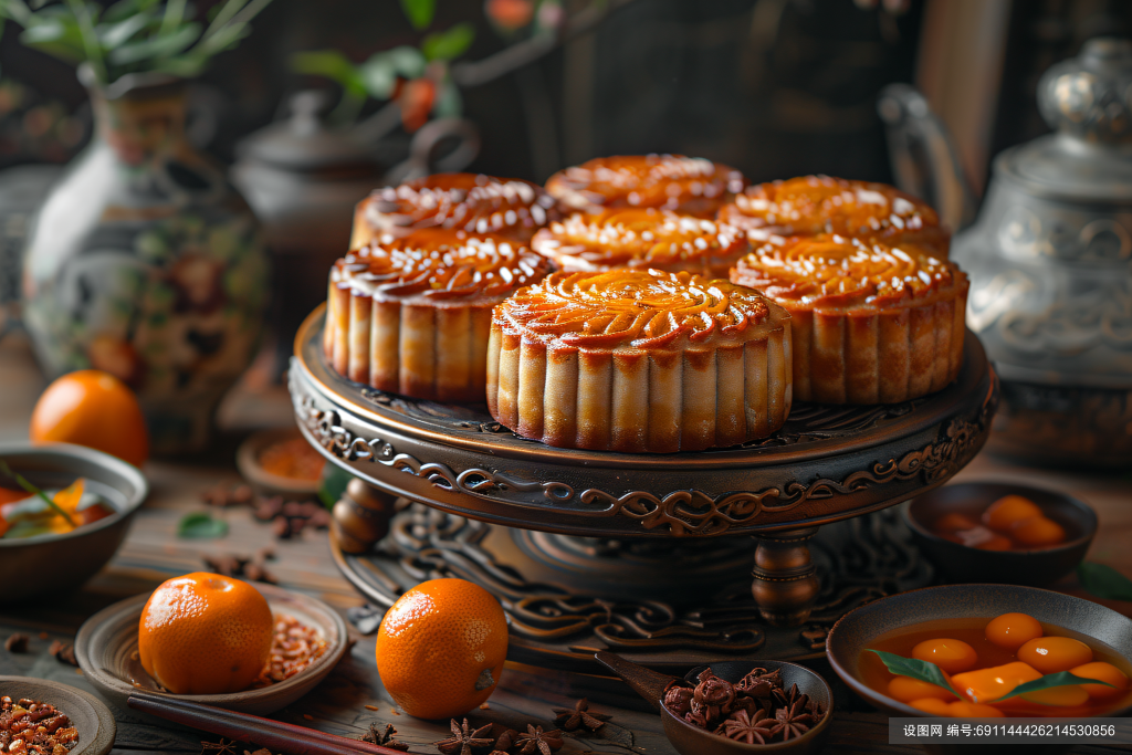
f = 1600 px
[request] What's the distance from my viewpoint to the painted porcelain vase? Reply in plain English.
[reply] In camera coordinates, the painted porcelain vase has a depth of 689 mm.
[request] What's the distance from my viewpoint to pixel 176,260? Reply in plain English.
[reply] In camera coordinates, pixel 176,260 has a depth of 693 mm.
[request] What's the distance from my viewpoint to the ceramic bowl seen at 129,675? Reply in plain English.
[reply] In camera coordinates, the ceramic bowl seen at 129,675 has a depth of 538 mm.
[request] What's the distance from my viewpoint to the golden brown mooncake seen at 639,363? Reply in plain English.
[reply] In camera coordinates, the golden brown mooncake seen at 639,363 has a depth of 499 mm.
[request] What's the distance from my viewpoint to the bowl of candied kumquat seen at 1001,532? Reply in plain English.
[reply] In camera coordinates, the bowl of candied kumquat seen at 1001,532 has a depth of 619 mm.
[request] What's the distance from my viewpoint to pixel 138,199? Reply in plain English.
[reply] In camera coordinates, pixel 138,199 has a depth of 696 mm.
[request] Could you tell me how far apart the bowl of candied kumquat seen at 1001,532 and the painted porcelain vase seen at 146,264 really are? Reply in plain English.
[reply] The distance from the bowl of candied kumquat seen at 1001,532 to the painted porcelain vase seen at 146,264 is 373 mm.
